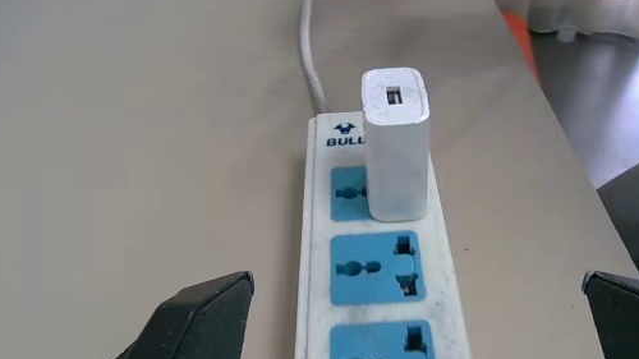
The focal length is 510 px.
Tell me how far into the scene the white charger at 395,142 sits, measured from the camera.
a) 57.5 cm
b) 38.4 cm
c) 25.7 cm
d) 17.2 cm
d
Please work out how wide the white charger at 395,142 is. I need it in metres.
0.021 m
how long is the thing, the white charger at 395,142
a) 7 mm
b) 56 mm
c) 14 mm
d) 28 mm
b
